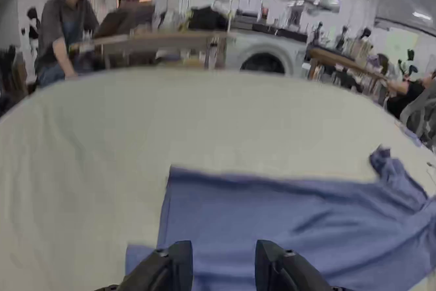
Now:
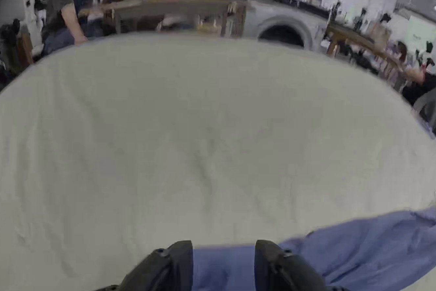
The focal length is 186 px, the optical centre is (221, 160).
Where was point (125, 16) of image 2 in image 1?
[113, 51]
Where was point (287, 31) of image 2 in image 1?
[268, 59]
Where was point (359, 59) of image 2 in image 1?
[344, 77]
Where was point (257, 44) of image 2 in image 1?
[240, 74]
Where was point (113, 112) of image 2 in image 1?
[95, 149]
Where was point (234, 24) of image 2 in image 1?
[217, 55]
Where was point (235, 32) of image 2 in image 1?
[218, 64]
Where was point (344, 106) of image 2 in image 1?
[321, 129]
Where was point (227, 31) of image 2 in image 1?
[210, 63]
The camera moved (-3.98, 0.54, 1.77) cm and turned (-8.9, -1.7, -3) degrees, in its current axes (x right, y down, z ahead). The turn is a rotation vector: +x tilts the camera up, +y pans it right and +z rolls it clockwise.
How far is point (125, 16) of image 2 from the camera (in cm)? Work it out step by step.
In image 1: (113, 51)
Lens distortion: too large to triangulate
Estimated depth ≈ 91.2 cm
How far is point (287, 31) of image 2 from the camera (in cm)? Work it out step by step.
In image 1: (268, 59)
Lens distortion: too large to triangulate
Estimated depth ≈ 102.4 cm
